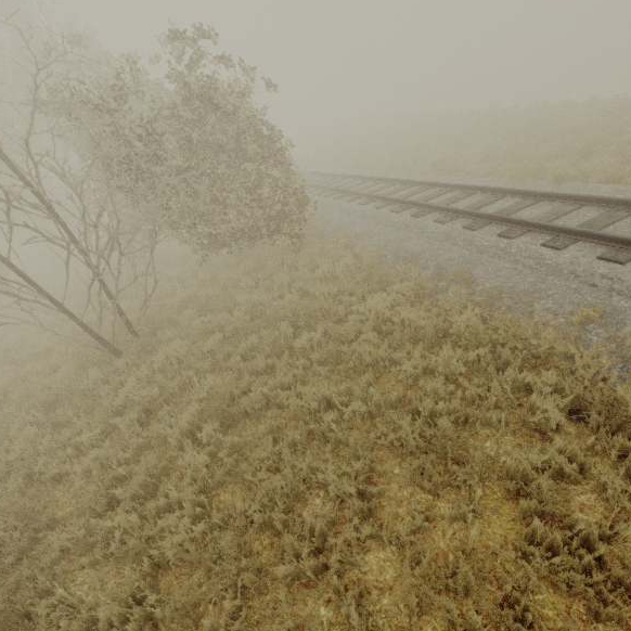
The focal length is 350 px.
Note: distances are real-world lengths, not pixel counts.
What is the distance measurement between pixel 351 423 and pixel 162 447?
317cm

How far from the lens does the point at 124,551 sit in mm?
3968

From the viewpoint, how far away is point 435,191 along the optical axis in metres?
11.3

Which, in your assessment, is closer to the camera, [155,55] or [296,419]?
[296,419]

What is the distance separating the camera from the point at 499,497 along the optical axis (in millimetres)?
3654

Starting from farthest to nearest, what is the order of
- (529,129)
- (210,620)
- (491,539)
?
1. (529,129)
2. (491,539)
3. (210,620)

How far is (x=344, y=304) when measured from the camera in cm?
742

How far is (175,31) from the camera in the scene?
7.80m

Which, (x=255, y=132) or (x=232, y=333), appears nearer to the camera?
(x=232, y=333)

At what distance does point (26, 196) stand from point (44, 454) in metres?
20.9

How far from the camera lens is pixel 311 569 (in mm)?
3356

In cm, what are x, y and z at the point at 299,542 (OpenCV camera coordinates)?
(-16, 231, 347)

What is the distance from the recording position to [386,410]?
16.3ft

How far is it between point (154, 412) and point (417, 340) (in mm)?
5046

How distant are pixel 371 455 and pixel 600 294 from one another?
4212mm

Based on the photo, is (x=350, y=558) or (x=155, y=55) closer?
(x=350, y=558)

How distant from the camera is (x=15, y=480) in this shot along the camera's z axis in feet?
18.0

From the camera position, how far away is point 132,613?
3425 mm

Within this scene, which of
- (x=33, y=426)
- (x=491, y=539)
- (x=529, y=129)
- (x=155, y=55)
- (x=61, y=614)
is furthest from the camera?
(x=529, y=129)

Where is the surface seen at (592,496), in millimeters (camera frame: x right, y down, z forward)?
(2786, 1818, 3439)
